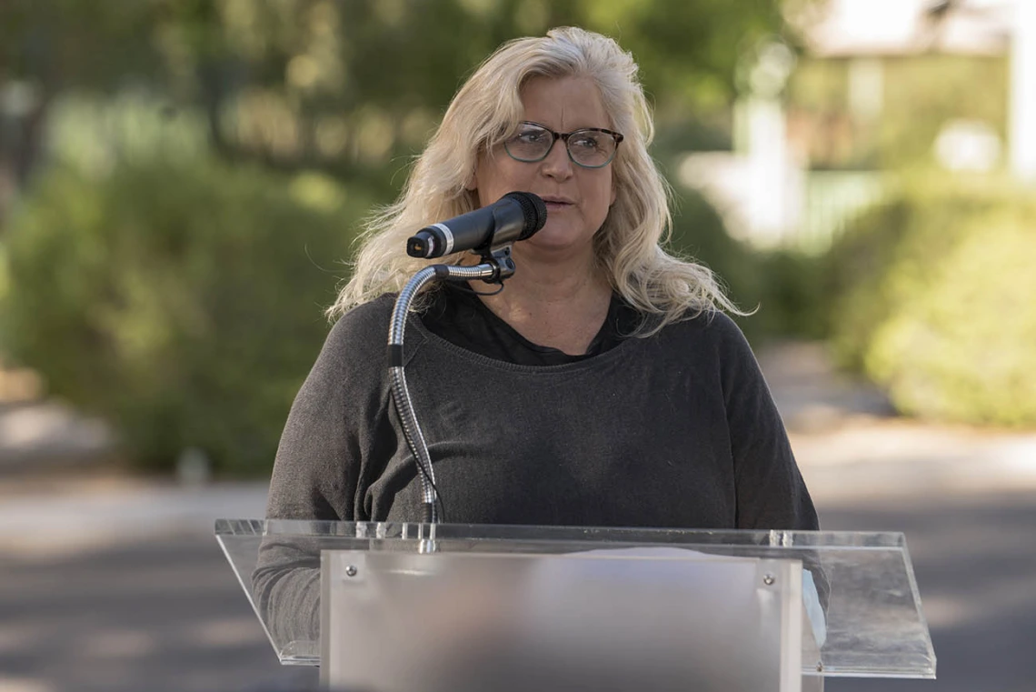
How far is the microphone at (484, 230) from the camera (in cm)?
455.9
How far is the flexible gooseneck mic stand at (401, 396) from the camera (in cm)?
434.4
